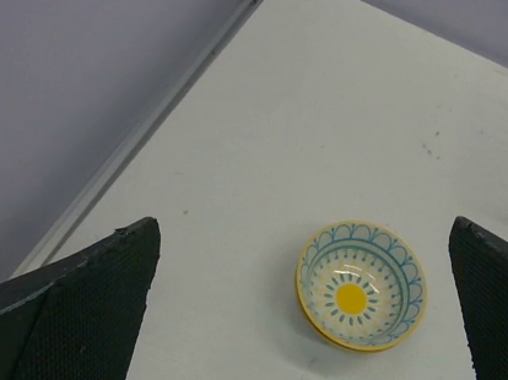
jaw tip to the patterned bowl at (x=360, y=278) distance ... 34.4 cm.
